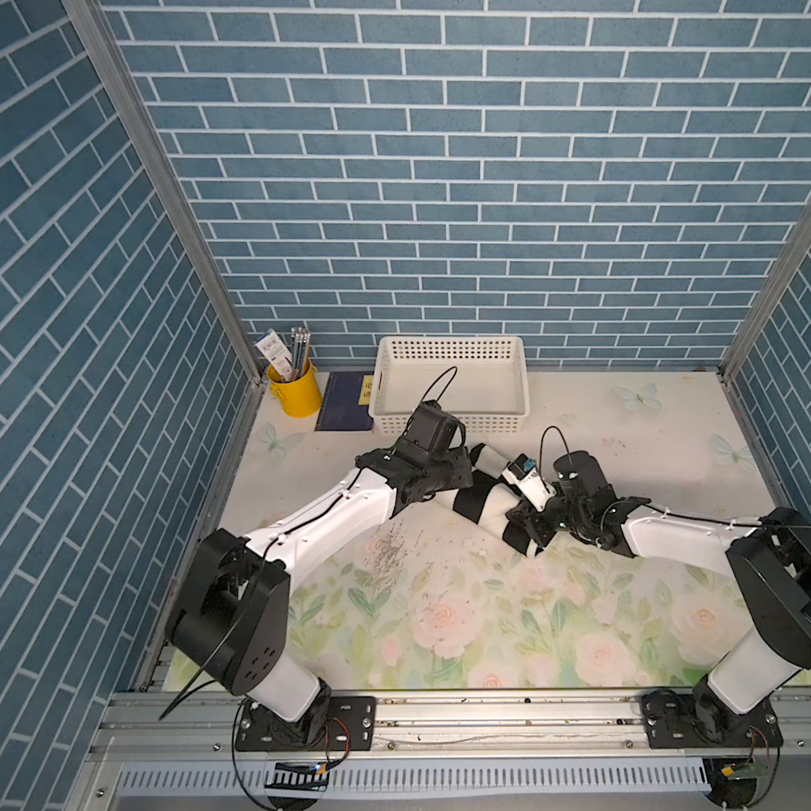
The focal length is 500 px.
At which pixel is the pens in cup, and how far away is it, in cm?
(301, 337), 104.7 cm
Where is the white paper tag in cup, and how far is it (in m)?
(272, 347), 1.054 m
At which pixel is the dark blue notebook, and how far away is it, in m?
(340, 409), 1.138 m
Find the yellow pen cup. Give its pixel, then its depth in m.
(300, 396), 1.079 m
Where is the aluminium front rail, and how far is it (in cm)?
(129, 727), 76.1 cm
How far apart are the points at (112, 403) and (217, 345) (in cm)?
36.0
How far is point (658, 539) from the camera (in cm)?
61.6
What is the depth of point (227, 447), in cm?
114.2
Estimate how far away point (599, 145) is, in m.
0.861
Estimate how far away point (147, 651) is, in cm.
86.0
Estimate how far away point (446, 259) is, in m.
1.033
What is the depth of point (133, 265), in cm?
82.4
